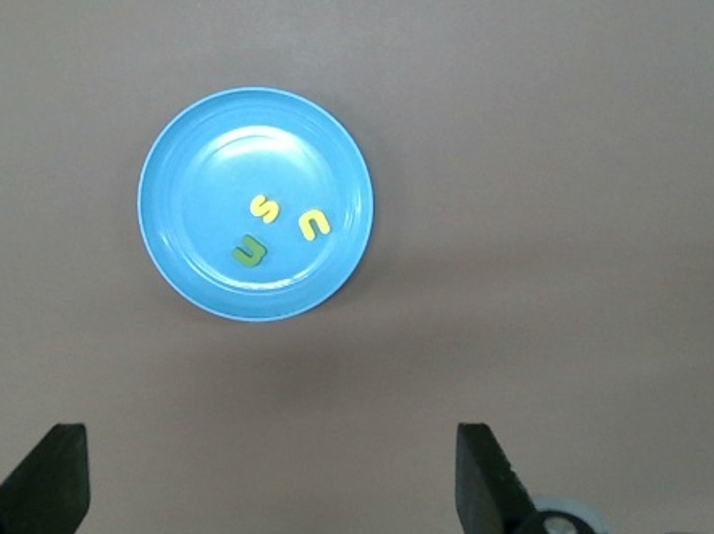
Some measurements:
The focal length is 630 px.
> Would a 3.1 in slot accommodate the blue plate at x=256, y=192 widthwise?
No.
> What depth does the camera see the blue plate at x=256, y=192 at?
21.4 in.
